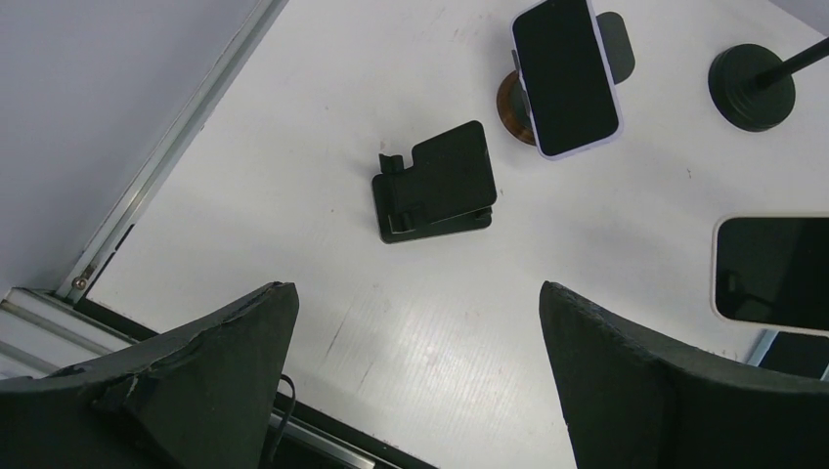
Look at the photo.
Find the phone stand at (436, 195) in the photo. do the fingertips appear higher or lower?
lower
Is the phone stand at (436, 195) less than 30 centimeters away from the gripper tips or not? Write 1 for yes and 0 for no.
1
